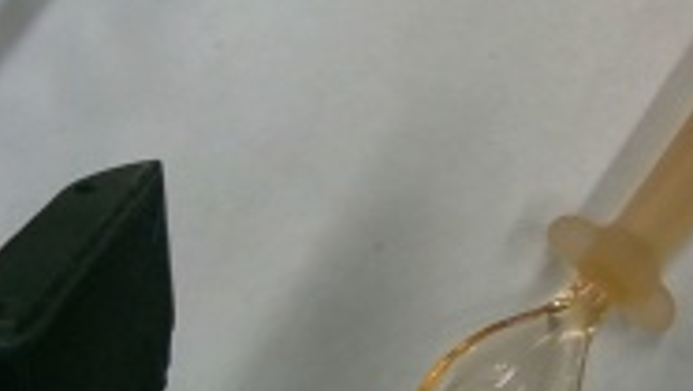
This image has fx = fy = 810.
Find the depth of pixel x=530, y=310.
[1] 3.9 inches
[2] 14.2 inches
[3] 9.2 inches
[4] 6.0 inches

4

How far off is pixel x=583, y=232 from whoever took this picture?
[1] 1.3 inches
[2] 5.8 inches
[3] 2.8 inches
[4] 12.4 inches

2

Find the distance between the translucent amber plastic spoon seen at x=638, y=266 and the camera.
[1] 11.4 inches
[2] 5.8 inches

2

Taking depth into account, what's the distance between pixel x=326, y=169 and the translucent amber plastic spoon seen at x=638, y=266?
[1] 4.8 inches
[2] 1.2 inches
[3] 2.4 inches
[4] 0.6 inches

3

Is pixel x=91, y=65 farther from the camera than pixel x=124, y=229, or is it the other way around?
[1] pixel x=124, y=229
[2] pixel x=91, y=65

2

